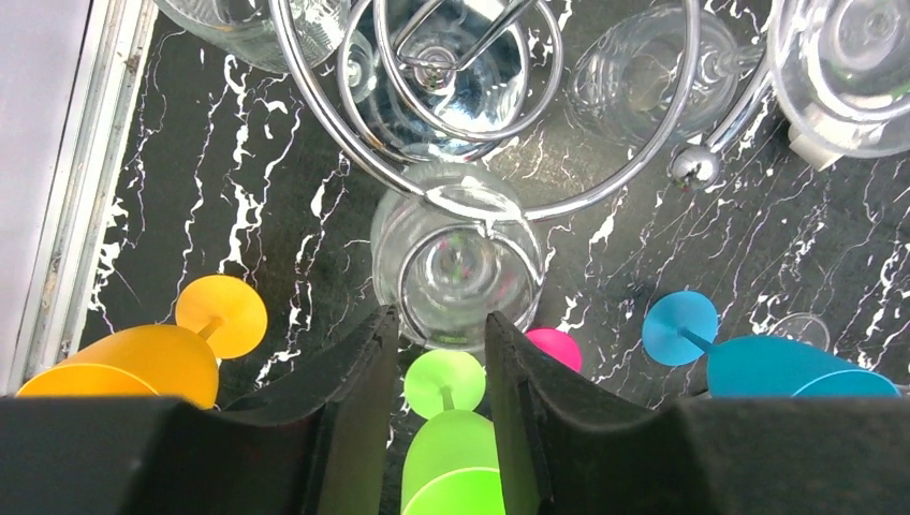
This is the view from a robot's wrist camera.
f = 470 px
(1) How far left or right should I steer the arm to line up with the blue cup at <760, 365>? A rough figure will do. Tell me briefly.
Solution: My estimate is 20 centimeters to the right.
(2) Tell me the gap between the fingertips and the green cup at <450, 482>. A rough figure will do. Tell me briefly.
Solution: Around 15 centimeters to the green cup at <450, 482>.
(3) The blue cup at <760, 365>: still ahead of the fingertips after they advance 4.5 centimeters in the direction they face? Write 1 for yes and 0 for no.
Solution: 1
